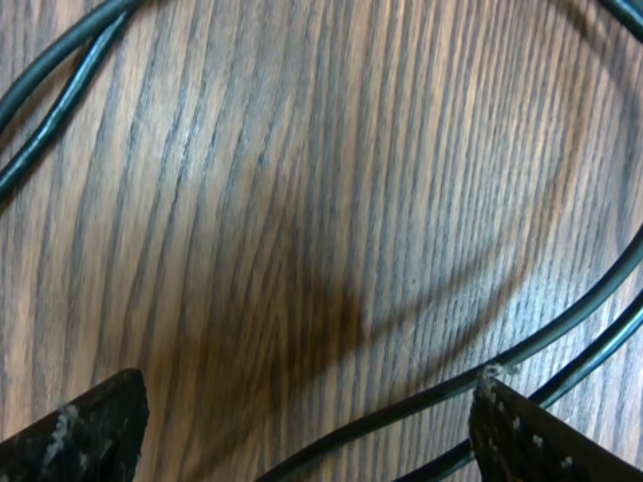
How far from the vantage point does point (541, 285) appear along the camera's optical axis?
0.425ft

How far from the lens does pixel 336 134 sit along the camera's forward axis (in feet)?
0.39

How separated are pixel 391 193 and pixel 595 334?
0.08m

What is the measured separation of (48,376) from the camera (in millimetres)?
120

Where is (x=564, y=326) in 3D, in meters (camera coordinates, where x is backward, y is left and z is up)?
(-0.126, -0.070, -0.025)

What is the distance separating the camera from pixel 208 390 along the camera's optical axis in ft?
0.41

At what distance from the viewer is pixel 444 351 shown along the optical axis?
13.0cm

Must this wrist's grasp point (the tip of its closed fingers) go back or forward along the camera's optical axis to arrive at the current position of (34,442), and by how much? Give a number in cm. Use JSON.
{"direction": "back", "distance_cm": 3.4}

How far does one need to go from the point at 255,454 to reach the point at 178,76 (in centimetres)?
10.9

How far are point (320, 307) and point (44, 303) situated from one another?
7.6 centimetres

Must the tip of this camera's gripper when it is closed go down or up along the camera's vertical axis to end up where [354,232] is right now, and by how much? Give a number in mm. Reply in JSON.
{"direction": "up", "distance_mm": 36}

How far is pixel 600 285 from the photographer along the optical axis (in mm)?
126

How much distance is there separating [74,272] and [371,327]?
0.08 meters

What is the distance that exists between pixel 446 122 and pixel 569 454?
0.09 metres

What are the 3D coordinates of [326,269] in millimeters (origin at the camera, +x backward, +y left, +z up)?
(-123, -1, -8)

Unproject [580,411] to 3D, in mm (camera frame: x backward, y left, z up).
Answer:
(-136, -81, -53)

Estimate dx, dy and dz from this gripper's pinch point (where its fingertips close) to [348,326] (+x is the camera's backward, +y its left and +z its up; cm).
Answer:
(-3.1, -1.0, 0.9)

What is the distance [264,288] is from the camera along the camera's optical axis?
0.402ft

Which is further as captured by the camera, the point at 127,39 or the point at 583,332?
the point at 583,332

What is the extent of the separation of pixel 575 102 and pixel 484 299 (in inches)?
2.42

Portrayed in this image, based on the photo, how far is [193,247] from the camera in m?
0.12

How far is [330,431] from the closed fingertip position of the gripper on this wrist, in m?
0.04

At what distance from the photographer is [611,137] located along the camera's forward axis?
12.5 cm
